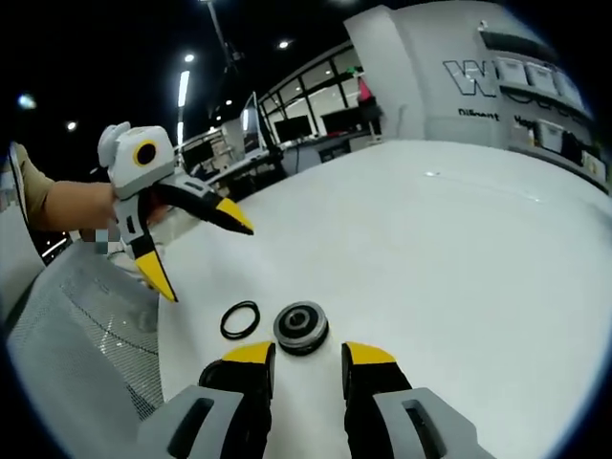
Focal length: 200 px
The estimated depth of pixel x=422, y=99 from the camera is 129.4 cm.
The picture puts pixel x=165, y=142 at a depth of 15.3 cm.
Seen from the camera, pixel x=328, y=154 lies further off than pixel x=387, y=277 by about 168.2 cm.
